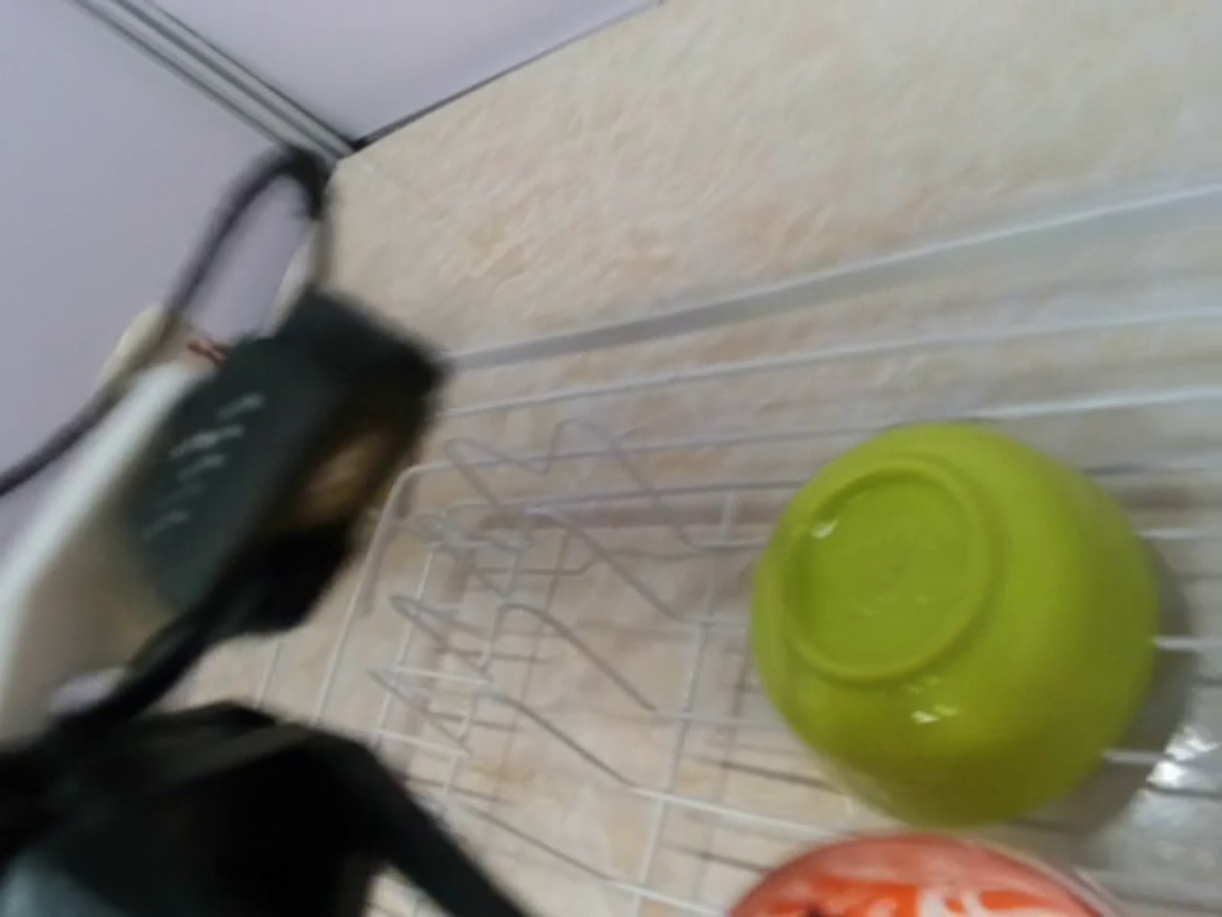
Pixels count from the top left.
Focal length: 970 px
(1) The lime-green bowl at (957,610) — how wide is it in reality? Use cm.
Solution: about 10.3 cm
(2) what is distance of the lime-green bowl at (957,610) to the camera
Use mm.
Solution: about 217 mm
